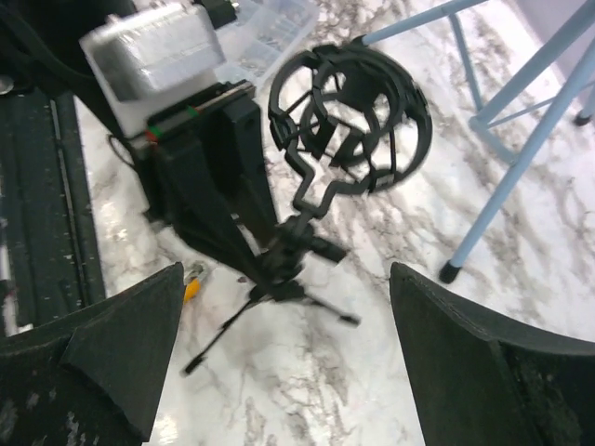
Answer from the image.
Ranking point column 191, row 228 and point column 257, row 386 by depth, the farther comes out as point column 257, row 386.
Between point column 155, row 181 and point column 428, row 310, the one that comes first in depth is point column 428, row 310.
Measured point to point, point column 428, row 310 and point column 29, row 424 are 9.5 cm apart.
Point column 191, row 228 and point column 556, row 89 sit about 62.0 cm from each other.
